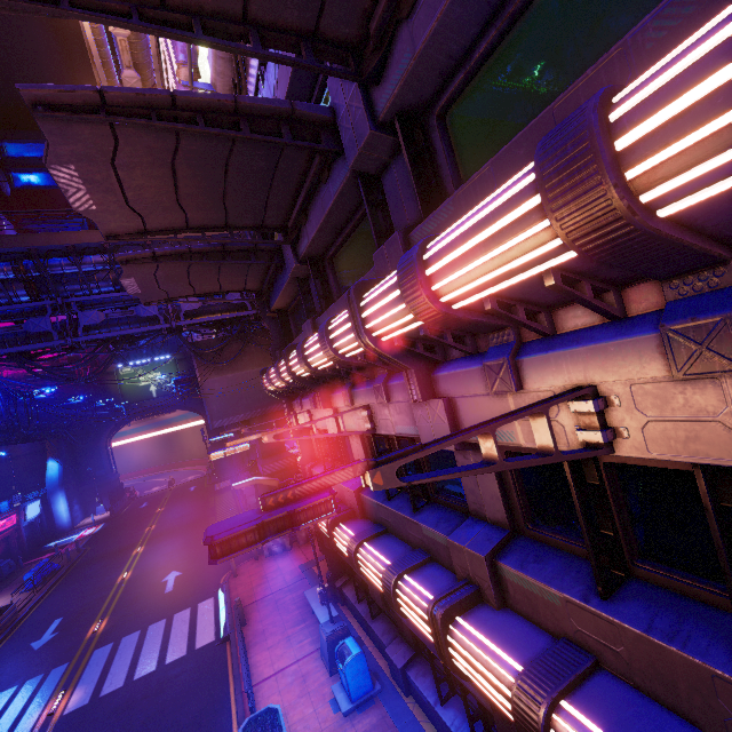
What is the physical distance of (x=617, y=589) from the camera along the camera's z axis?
3.83 meters

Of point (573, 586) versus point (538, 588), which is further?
point (538, 588)

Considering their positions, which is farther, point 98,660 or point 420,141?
point 98,660

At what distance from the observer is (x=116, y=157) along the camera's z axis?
5.81 m

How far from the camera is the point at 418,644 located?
383 inches

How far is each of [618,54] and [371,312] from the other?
127 inches

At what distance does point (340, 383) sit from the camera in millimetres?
9156

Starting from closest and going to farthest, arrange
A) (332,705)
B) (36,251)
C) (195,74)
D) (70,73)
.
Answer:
(332,705) → (195,74) → (36,251) → (70,73)

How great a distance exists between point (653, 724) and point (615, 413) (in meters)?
2.75

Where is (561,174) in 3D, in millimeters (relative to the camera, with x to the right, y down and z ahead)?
(1136, -1116, 2133)

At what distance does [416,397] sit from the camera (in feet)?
17.7

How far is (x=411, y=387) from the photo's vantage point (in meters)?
5.54

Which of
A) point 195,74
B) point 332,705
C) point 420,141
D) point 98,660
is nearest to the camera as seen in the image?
point 420,141

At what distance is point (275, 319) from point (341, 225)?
297 inches

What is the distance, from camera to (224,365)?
25500 mm

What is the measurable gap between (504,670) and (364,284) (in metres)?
4.98

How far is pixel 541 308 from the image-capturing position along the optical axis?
357cm

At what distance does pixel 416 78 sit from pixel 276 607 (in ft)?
58.1

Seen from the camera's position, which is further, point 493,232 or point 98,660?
point 98,660

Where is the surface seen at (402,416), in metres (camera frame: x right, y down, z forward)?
(0.65, 0.91, 6.56)

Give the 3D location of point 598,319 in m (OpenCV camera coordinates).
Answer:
(2.05, -0.41, 3.22)

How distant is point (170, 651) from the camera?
1434cm

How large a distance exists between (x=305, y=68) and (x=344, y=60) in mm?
750
